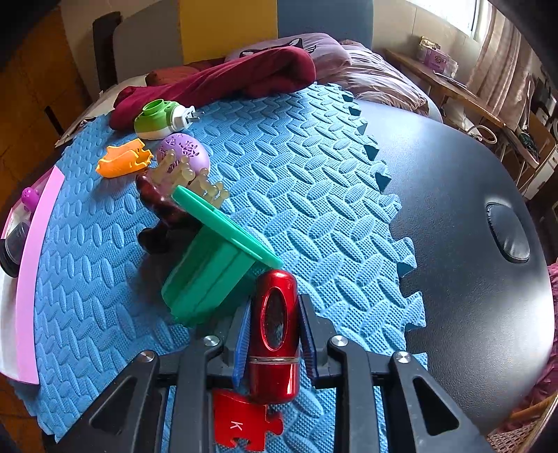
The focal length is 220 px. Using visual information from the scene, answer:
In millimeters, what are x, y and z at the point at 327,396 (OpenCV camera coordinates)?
(32, 91, 101)

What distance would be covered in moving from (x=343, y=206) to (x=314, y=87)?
0.811 ft

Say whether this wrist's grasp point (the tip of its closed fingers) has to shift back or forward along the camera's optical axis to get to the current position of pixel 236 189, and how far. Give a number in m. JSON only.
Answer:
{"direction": "forward", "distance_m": 0.040}

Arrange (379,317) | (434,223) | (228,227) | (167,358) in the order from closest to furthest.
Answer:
(167,358), (228,227), (379,317), (434,223)

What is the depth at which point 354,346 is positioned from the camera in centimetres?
7.4

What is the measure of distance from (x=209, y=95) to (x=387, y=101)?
0.337m

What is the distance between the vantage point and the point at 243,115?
8.96 inches

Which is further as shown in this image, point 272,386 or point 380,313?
point 380,313

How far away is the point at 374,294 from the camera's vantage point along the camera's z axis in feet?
0.426

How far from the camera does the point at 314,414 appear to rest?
9.5 cm

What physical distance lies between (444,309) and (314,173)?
161mm

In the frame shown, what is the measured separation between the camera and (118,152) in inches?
6.64

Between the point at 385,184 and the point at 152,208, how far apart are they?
0.191 m

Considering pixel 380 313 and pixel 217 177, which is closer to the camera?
pixel 380 313

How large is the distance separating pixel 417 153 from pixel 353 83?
26.2 centimetres

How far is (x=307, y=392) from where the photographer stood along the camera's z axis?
10.3 cm

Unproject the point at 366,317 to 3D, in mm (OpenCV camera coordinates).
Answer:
(60, 48, 124)

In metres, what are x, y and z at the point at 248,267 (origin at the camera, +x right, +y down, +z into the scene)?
(-0.013, 0.012, 0.105)

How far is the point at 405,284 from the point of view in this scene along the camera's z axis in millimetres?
134

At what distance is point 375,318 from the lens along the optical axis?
0.122m

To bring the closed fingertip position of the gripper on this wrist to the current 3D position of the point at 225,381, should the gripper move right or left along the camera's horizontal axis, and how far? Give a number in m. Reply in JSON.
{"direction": "left", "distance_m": 0.019}

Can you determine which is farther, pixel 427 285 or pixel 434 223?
pixel 434 223

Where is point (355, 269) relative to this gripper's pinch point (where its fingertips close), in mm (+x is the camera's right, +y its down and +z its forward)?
(55, -19, 9)

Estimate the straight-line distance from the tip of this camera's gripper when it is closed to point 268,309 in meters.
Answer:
0.021

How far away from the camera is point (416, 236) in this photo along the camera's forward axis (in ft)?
0.500

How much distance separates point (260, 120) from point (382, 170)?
0.482 ft

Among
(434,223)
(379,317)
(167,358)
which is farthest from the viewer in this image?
(434,223)
